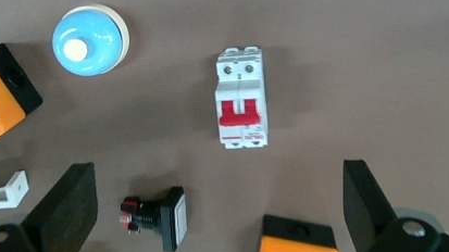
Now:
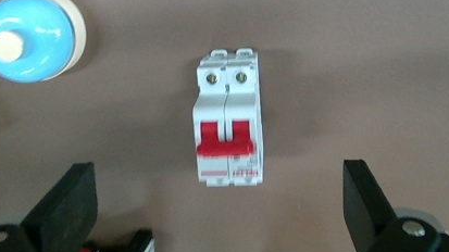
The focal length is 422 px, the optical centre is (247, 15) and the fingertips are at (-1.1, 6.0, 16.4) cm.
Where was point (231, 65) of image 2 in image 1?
[241, 59]
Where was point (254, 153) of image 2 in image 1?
[260, 123]
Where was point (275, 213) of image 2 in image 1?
[278, 169]
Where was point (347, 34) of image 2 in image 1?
[329, 33]
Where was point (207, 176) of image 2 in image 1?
[226, 140]
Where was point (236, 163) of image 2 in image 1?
[247, 130]
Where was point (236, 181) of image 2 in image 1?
[247, 144]
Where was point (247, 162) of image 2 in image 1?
[255, 129]
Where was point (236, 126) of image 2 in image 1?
[247, 103]
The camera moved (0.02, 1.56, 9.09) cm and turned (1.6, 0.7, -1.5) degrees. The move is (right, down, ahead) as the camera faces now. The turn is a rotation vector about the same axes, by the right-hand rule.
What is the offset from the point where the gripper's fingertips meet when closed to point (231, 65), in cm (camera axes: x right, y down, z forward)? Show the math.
In image 1: (241, 59)
Lens distortion: small
Without the rotation = (241, 59) rotated by (-1.6, -0.7, 1.5) degrees = (235, 71)
Parallax in y = 71 - 65 = 6 px, too small to triangulate
Depth: about 25.6 cm
Right of the camera = (x - centre x) * depth / focal length = (231 - 247) * 25.6 / 422 = -1.0 cm
Down from the camera = (y - centre y) * depth / focal length = (65 - 15) * 25.6 / 422 = 3.0 cm
Offset = (right, down, depth) - fingertips = (-1.0, 3.0, 25.6) - (-1.1, 6.0, 16.4) = (0.1, -3.0, 9.2) cm
Would closing now pinch that exact spot? no
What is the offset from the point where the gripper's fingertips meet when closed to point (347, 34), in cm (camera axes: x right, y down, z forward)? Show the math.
In image 1: (329, 33)
Lens distortion: small
Without the rotation = (329, 33) rotated by (-1.6, -0.7, 1.5) degrees = (323, 47)
Parallax in x = 323 - 347 = -24 px
Pixels from centre = 323 - 247 = 76 px
Depth = (focal length * move right - pixels from centre * move ahead) / parallax = (422 * 0.02 - 76 * 9.09) / (-24) = (8.44 - 690.84) / (-24) = -682.4 / (-24) = 28.4 cm
Right of the camera = (x - centre x) * depth / focal length = (347 - 247) * 28.4 / 422 = 6.7 cm
Down from the camera = (y - centre y) * depth / focal length = (34 - 15) * 28.4 / 422 = 1.3 cm
Offset = (right, down, depth) - fingertips = (6.7, 1.3, 28.4) - (-1.1, 6.0, 16.4) = (7.8, -4.7, 12.0) cm
Would closing now pinch that exact spot? no
